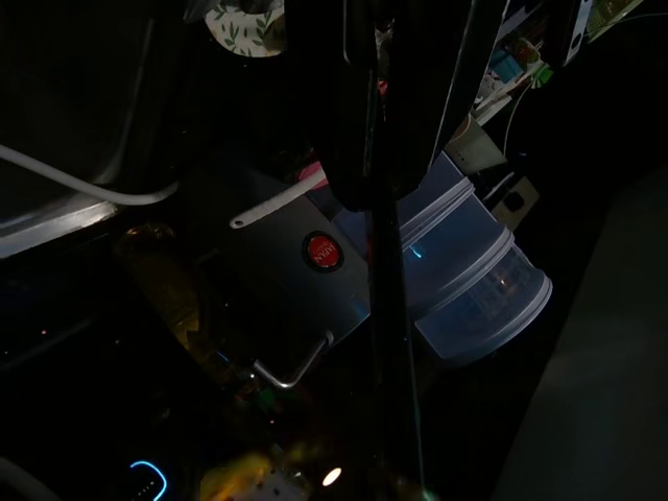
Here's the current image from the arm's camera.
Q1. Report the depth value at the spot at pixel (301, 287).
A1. 43 cm

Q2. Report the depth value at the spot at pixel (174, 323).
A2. 48 cm

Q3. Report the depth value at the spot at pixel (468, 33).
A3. 6 cm

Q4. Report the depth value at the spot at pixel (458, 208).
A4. 65 cm

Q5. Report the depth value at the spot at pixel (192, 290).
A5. 52 cm

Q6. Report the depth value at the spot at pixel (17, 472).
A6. 31 cm

